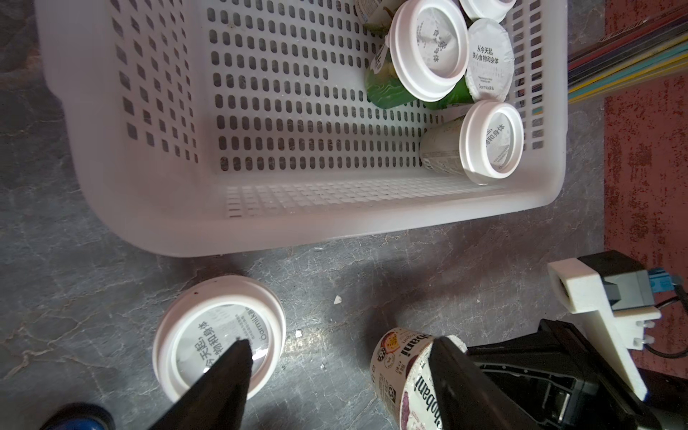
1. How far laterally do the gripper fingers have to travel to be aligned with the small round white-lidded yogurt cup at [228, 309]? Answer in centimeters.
left 6.8 centimetres
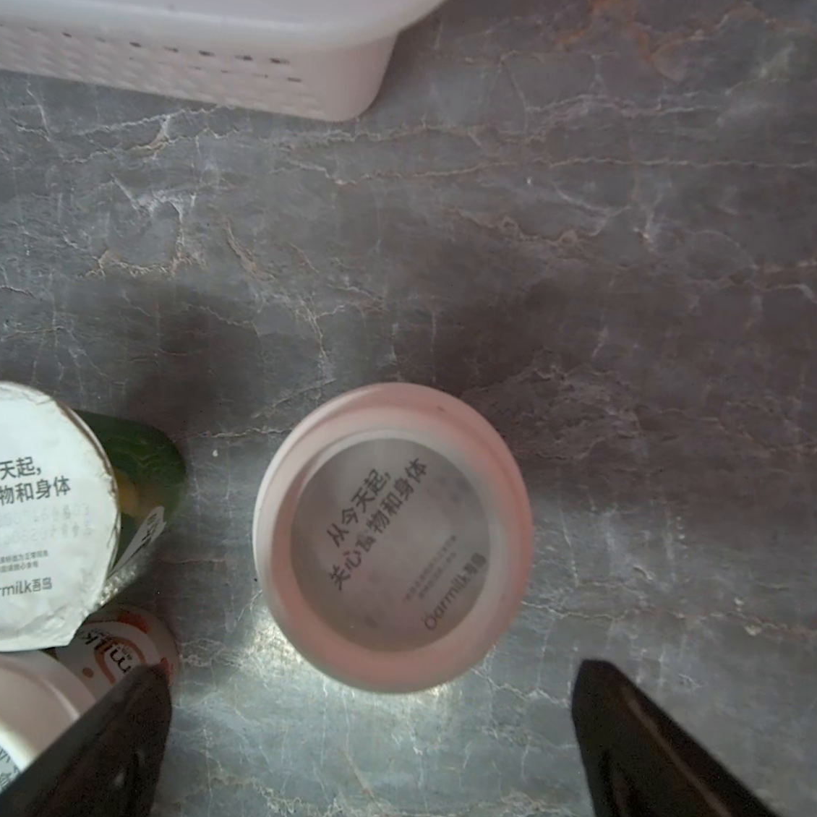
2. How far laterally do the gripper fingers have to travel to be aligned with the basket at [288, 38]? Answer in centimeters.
left 1.5 centimetres
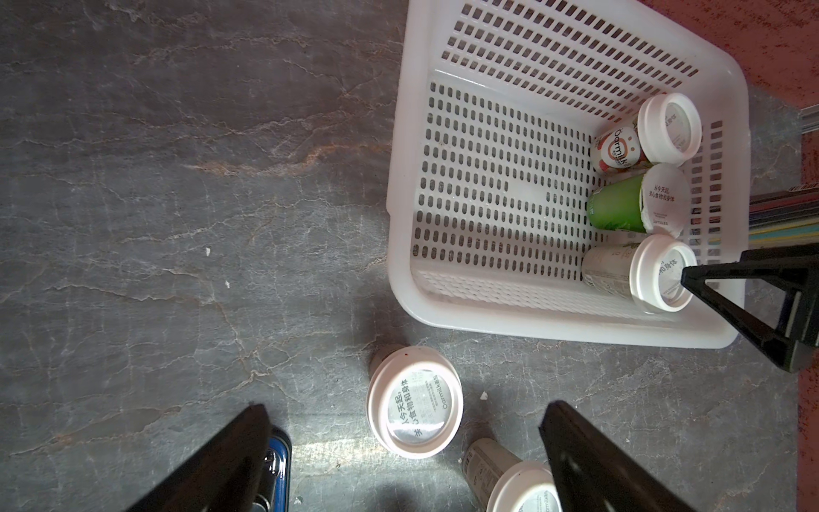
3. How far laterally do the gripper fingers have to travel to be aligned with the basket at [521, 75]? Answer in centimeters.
right 12.0 centimetres
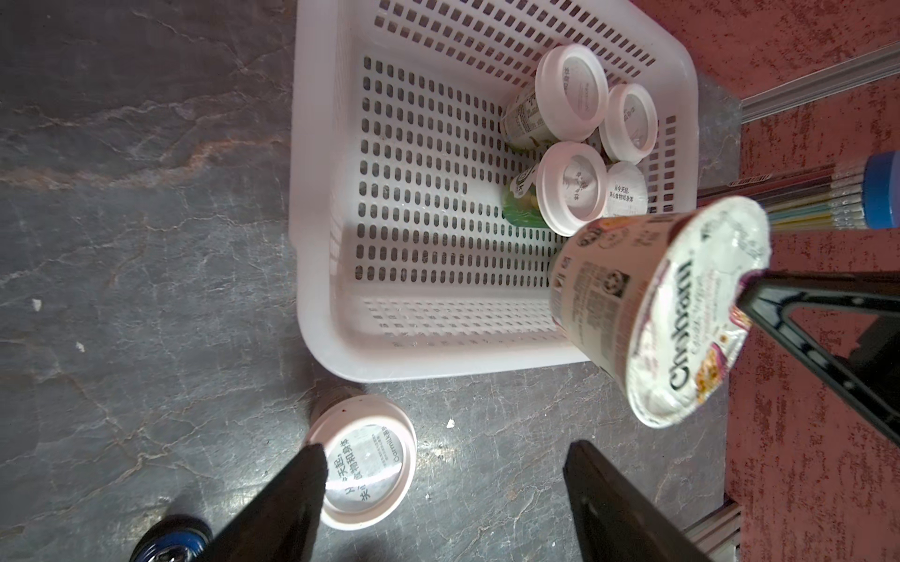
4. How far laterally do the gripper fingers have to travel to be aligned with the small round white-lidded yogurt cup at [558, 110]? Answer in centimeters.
right 8.9 centimetres
